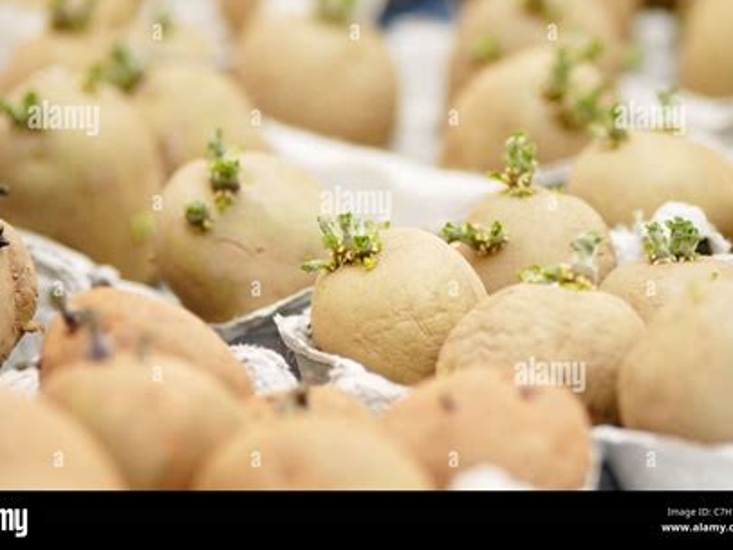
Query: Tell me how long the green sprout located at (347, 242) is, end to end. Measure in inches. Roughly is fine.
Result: 1 in.
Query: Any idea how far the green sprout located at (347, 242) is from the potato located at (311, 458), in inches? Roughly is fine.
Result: 5 in.
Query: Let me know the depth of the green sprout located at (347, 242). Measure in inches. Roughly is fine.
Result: 25 in.
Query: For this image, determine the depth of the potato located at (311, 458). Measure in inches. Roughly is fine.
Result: 20 in.
